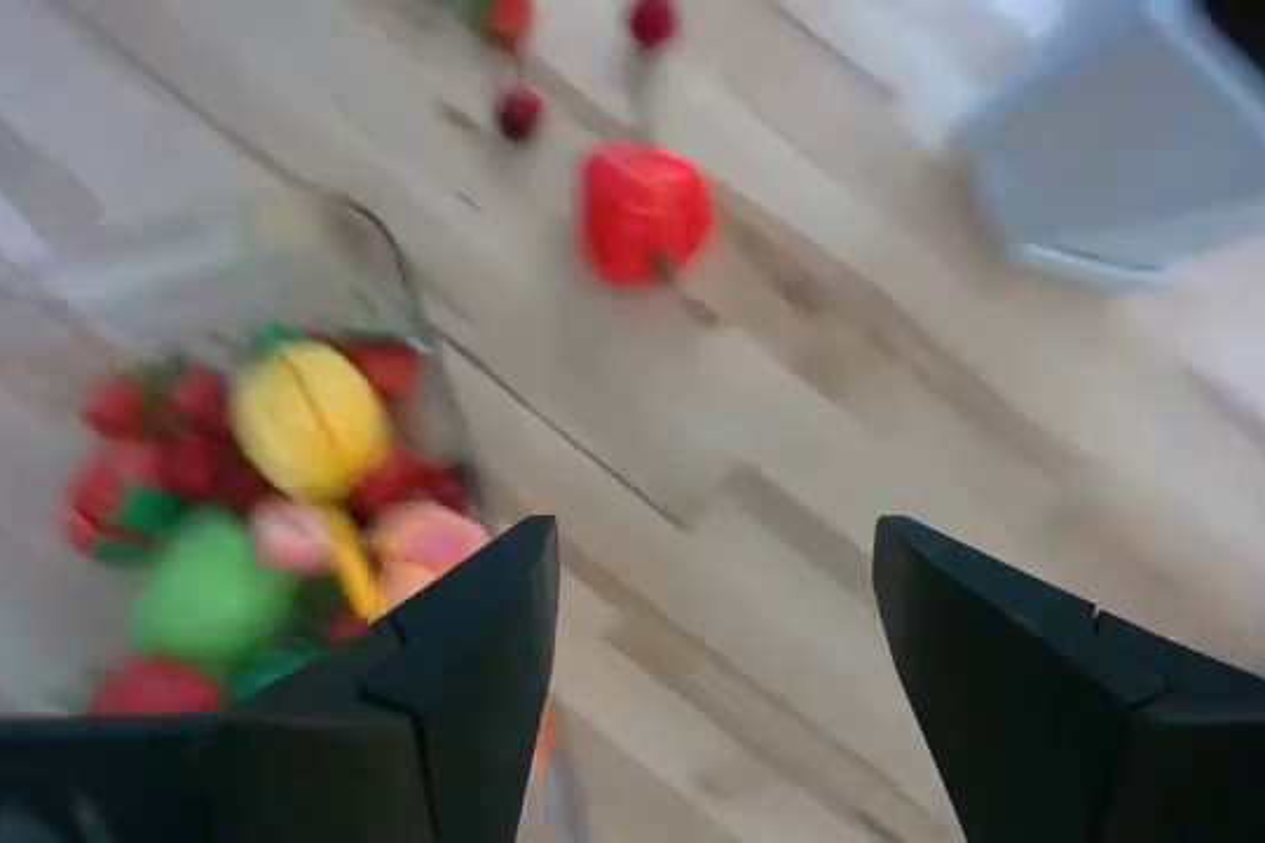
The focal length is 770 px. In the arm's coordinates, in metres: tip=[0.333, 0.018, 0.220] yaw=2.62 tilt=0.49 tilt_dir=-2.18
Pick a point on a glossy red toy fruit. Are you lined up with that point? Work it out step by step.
Glossy red toy fruit: at (155, 687)
Where the gripper would land: (663, 523)
Offset right in the picture ~ -0.178 m
Offset up in the picture ~ -0.056 m
Picture right, in the arm's axes = (cos(yaw), sin(yaw)) = (cos(2.62), sin(2.62)) = (-0.867, 0.498)
Picture up, in the arm's axes = (-sin(yaw), cos(yaw)) = (-0.498, -0.867)
Move = offset right * picture right + offset up * picture up = -0.178 * (-0.867, 0.498) + (-0.056) * (-0.498, -0.867) = (0.182, -0.040) m
Target = tip + move = (0.333, 0.018) + (0.182, -0.040) = (0.515, -0.022) m
Distance to move = sqrt(0.182**2 + (-0.040)**2) = 0.186 m
Lined up (within 0.02 m)? 0.186 >= 0.02, so no
